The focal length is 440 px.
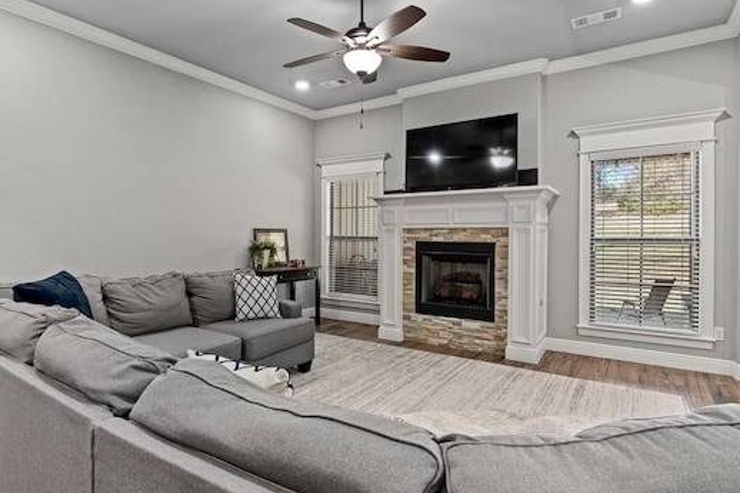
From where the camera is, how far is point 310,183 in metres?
6.37

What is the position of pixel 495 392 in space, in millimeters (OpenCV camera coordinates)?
(965, 1136, 3532)

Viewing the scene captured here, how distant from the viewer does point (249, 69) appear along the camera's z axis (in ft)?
15.3

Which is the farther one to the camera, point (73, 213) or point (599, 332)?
point (599, 332)

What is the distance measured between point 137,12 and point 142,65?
745 millimetres

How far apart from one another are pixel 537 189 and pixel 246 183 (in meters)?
3.26

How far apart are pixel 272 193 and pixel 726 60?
477 cm

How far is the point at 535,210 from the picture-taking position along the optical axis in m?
4.42

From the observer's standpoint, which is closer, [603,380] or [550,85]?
[603,380]

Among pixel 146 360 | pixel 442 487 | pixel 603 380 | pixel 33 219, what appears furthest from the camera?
pixel 603 380

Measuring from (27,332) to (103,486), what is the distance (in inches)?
29.2

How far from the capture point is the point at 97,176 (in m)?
3.72

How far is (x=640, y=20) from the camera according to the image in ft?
12.5

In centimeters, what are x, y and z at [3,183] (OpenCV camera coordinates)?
(-275, -47, 311)

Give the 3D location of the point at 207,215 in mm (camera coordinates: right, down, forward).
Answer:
(-1813, -352, 4778)

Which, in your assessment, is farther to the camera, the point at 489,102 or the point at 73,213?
the point at 489,102

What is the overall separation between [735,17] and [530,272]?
103 inches

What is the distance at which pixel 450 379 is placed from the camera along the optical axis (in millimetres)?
3797

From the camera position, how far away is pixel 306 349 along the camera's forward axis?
12.4 ft

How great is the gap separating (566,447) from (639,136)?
14.6ft

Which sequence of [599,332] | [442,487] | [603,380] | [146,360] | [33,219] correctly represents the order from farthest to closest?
[599,332] → [603,380] → [33,219] → [146,360] → [442,487]

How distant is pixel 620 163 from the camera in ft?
14.7

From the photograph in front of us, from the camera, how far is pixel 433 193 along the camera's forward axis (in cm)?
492
